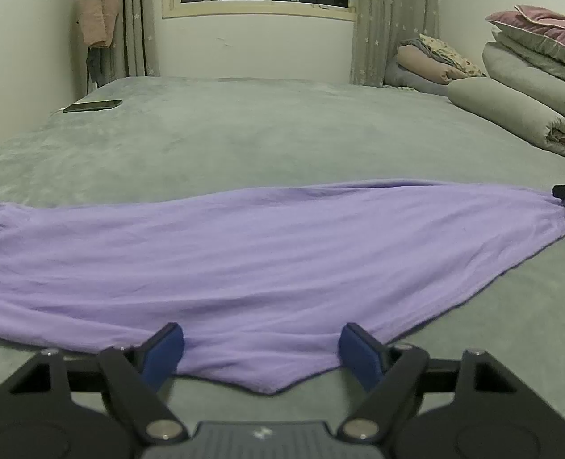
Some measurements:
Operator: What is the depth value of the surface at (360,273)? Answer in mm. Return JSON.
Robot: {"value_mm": 186}
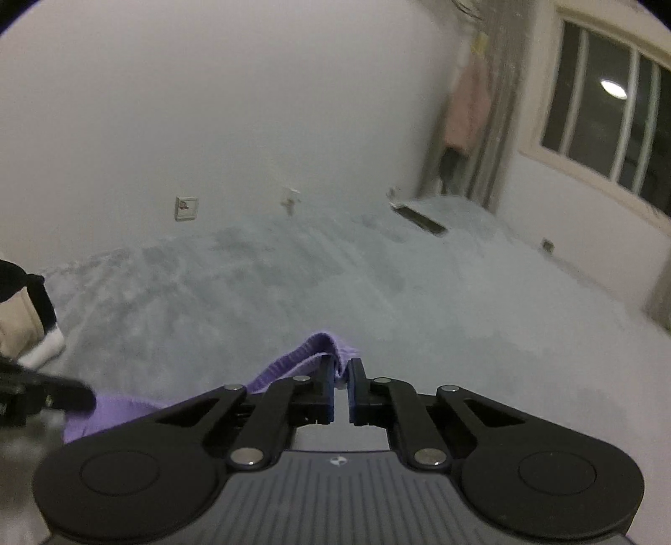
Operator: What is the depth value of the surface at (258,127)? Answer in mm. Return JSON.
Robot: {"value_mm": 1126}
